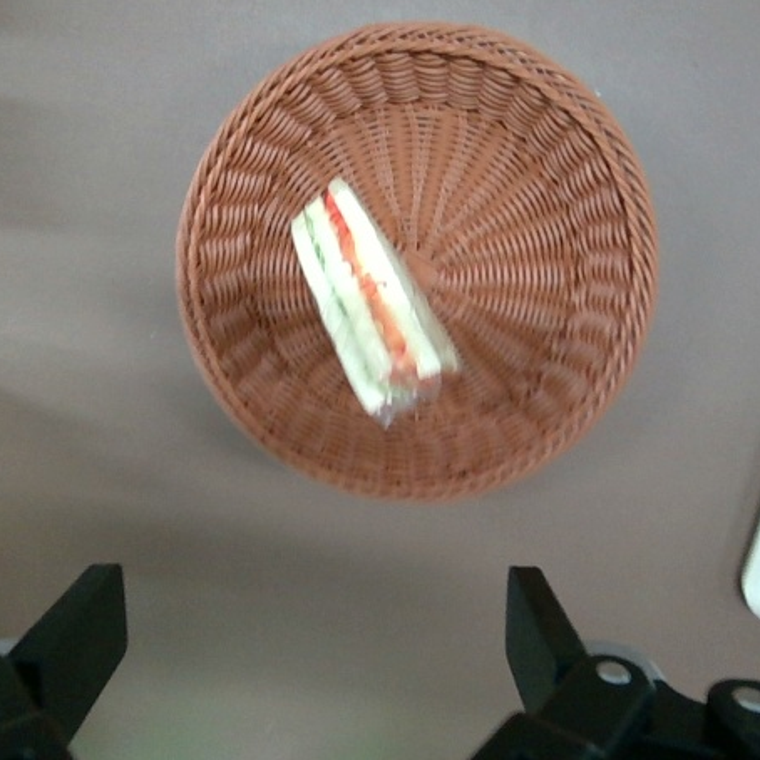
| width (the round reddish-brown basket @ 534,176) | 29 centimeters |
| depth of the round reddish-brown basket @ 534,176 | 42 centimeters |
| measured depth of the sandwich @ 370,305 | 36 centimeters |
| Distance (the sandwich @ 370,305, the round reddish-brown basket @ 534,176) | 15 centimeters |
